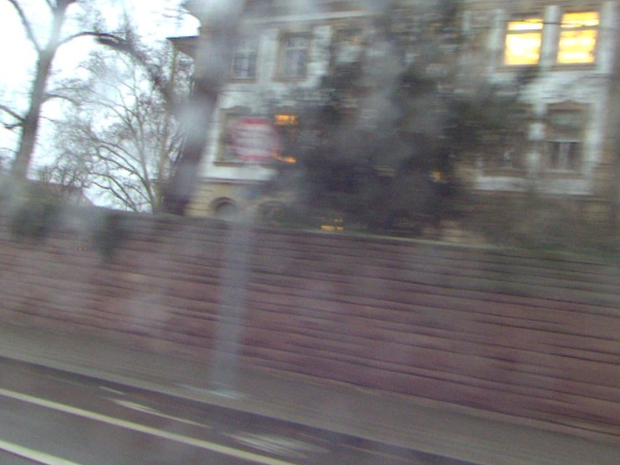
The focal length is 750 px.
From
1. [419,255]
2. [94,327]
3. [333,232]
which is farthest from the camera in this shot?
[94,327]

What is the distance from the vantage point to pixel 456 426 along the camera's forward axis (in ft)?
31.6

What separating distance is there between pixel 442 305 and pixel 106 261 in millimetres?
6473

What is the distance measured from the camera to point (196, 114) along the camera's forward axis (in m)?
18.6

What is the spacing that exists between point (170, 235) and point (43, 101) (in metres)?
20.2

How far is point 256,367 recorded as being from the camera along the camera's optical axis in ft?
40.4

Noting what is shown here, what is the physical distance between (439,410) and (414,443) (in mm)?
2628

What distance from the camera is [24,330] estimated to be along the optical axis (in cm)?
1418

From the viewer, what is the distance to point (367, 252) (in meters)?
11.7

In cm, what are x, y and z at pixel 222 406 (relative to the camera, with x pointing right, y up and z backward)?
(-109, -209, -914)

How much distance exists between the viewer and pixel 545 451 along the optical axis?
8.67m

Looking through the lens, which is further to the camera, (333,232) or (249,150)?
(333,232)

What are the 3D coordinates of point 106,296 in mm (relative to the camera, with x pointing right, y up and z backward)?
(-3872, -1171, -13931)

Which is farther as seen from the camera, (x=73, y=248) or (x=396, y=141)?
(x=73, y=248)

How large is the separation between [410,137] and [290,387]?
4657 mm

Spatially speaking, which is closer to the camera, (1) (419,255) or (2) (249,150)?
(2) (249,150)

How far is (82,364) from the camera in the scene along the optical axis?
432 inches

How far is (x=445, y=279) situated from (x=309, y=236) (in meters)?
2.32

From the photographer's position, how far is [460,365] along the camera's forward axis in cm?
1090

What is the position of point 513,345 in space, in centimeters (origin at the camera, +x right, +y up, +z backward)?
(283, -154, -1061)

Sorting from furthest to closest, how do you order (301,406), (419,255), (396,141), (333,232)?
(396,141) > (333,232) > (419,255) > (301,406)

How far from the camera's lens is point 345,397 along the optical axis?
10942mm

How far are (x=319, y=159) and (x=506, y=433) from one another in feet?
19.3
